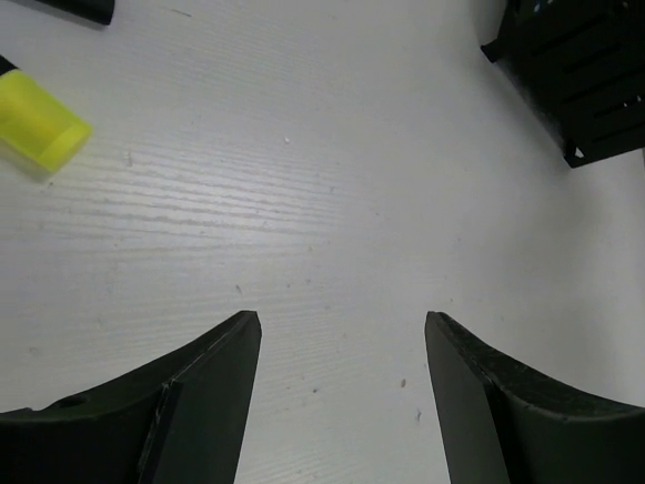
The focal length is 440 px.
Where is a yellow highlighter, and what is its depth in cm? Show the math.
Pixel: (38, 127)
Endpoints: (6, 143), (47, 93)
Size in the image = √((47 − 6)² + (143 − 93)²) = 65 px
True size ≈ 2.5 cm
Distance from the camera = focal length × true size ÷ size in the image = 440 × 2.5 ÷ 65 = 16.9 cm
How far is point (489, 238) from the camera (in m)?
0.377
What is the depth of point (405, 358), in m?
0.296
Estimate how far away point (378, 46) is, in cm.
31.8
